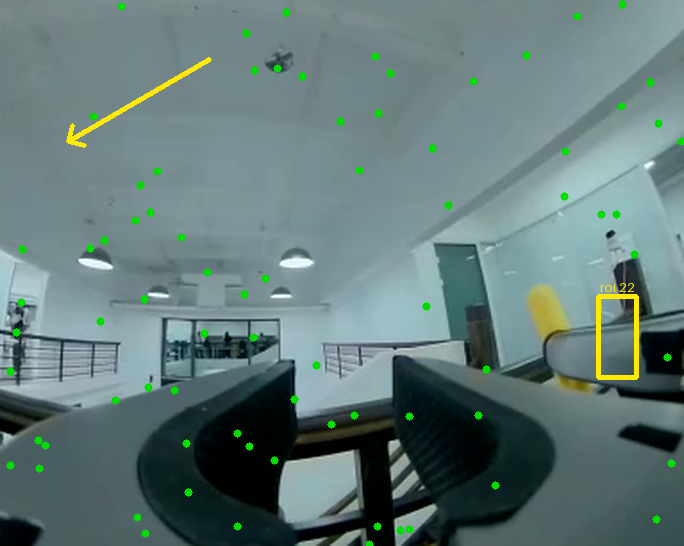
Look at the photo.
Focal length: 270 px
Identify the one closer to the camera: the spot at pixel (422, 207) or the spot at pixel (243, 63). the spot at pixel (243, 63)
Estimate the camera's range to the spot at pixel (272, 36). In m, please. 1.73 m
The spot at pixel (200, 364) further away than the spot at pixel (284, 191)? yes
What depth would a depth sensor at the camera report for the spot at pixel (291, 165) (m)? 3.41 m
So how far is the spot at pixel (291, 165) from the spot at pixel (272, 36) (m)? 1.76 m
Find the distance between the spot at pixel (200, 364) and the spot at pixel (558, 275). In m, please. 7.36 m
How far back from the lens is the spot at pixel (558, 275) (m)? 3.09 m
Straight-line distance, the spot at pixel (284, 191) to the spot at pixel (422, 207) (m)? 2.12 m
